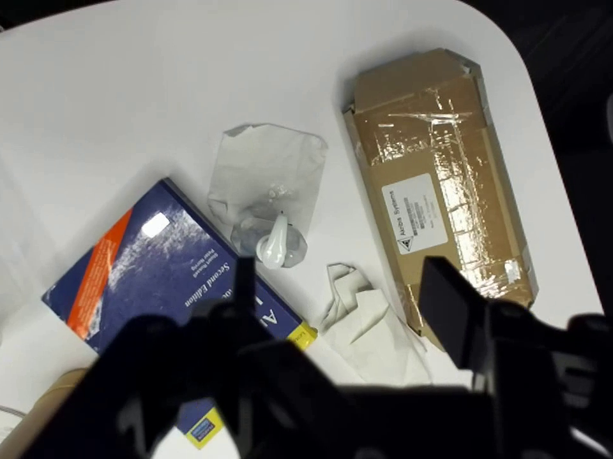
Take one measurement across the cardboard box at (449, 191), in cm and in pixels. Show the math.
Physical size ≈ 14.1 cm
Edge pixels: (373, 214), (507, 175)
Apparent size = √((507 - 373)² + (214 - 175)²) = 140 px
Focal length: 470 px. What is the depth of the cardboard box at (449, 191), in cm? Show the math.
Depth = focal length · physical size / apparent size = 470 · 14.1 / 140 = 47.3 cm
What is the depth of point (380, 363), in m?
0.544
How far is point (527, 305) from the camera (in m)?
0.503
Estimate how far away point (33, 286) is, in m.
0.526
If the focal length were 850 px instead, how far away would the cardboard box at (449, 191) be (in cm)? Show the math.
Depth = focal length · physical size / apparent size = 850 · 14.1 / 140 = 85.6 cm
